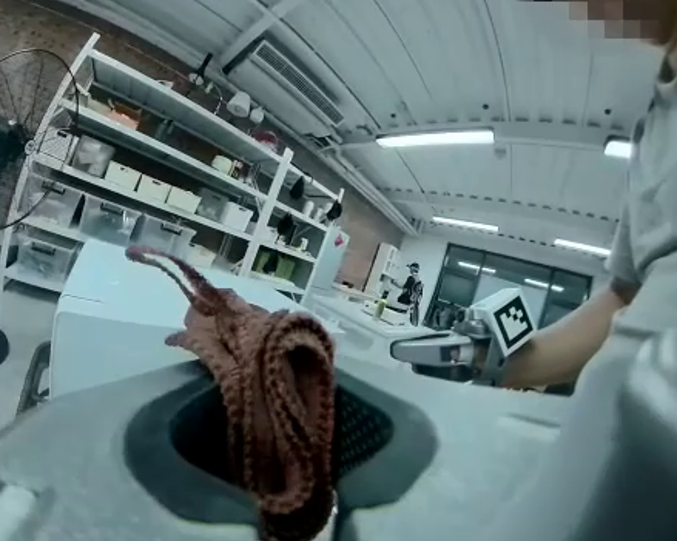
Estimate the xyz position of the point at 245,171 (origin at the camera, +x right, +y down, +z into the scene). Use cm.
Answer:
(-102.3, -113.0, 234.9)

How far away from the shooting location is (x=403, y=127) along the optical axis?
262.5 centimetres

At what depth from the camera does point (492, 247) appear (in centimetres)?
559.0

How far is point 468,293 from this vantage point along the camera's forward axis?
579.1 cm

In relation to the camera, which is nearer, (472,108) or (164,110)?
(164,110)

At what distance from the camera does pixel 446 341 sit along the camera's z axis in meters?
0.300

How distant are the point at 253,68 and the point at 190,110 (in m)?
0.837

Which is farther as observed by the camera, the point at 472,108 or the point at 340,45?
the point at 472,108

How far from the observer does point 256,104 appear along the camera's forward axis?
2217 millimetres

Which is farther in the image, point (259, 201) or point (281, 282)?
point (281, 282)

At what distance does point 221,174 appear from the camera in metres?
1.675

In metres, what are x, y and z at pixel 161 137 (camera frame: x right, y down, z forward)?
(-1.283, -0.988, 1.225)

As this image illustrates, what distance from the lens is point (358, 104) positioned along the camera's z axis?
2.301m

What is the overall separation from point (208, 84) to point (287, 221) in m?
1.559

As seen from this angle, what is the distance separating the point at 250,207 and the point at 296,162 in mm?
1140

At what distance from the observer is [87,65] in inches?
26.82

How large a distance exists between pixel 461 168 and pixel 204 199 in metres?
3.493

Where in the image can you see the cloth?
(270, 390)
